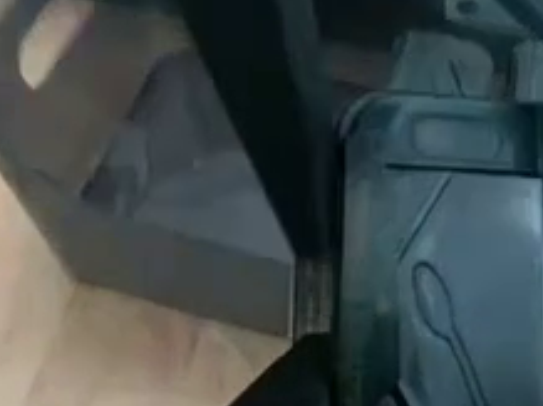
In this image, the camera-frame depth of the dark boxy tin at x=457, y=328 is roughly 9.0 cm.
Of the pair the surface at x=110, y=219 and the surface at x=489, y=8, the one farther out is the surface at x=489, y=8.
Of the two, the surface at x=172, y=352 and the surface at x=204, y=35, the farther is the surface at x=172, y=352.
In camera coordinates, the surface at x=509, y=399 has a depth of 8.7 cm.
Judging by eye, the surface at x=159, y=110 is 33.0 cm from the camera.
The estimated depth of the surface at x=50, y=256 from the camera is 29.2 cm.
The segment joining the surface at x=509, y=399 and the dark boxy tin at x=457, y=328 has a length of 1.0 cm.
